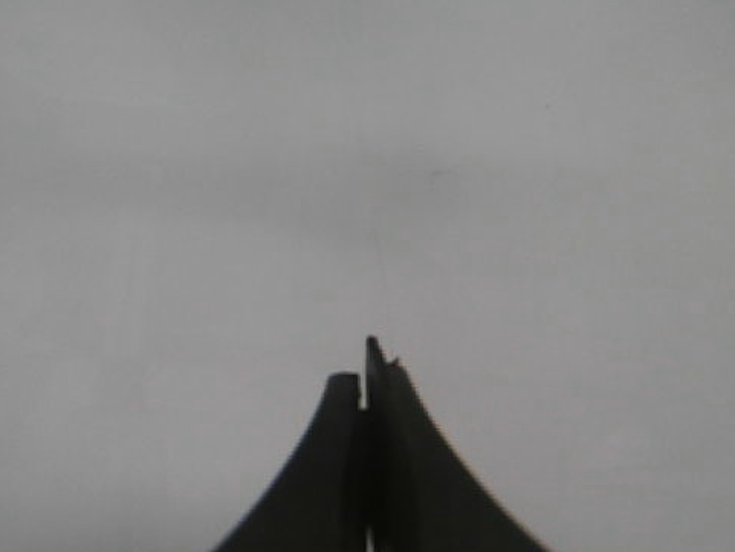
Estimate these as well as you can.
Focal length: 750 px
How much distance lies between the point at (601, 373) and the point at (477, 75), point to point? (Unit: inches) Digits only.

6.1

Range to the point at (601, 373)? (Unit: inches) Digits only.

14.4

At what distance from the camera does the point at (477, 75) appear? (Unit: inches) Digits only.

12.3

